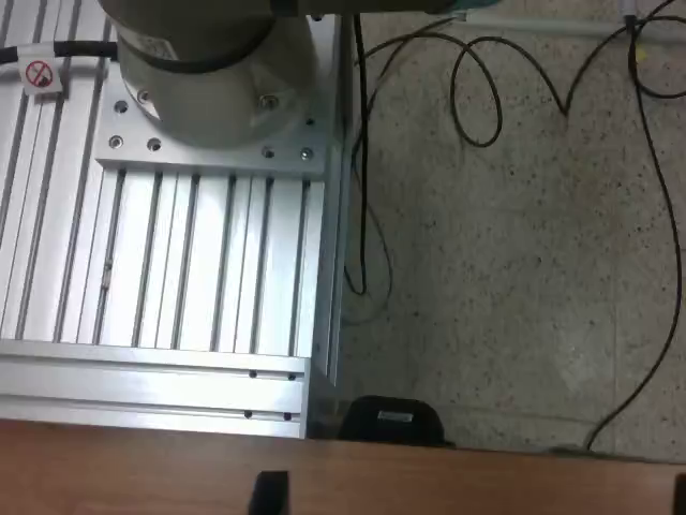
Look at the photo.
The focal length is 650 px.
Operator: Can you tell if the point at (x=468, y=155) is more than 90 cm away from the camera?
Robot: Yes
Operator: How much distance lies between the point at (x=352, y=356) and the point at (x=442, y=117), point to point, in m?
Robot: ~0.547 m
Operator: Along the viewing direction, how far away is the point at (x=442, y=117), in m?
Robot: ~1.410 m
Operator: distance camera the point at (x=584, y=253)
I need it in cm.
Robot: ~133.8 cm
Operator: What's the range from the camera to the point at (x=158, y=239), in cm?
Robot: ~52.0 cm
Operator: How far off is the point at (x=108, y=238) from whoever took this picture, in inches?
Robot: ~20.4 in
